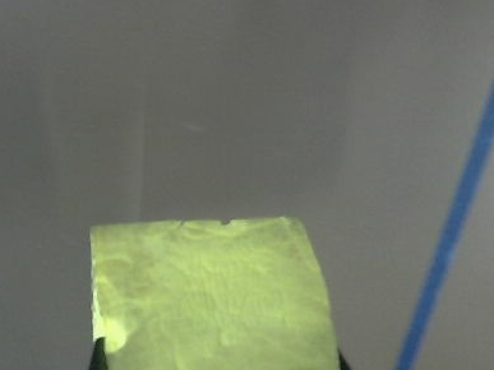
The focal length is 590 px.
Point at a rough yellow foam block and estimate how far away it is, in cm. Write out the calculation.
Position in the image: (215, 322)
Opposite edges: (106, 346), (334, 338)
Span in the image = sqrt((334 - 106)**2 + (346 - 338)**2) = 228 px
Physical span ~ 5.2 cm
Depth = focal length * physical span / span in the image = 590 * 5.2 / 228 = 13.5 cm
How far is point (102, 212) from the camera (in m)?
0.25
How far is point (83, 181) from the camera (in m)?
0.24
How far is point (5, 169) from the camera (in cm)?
23.3
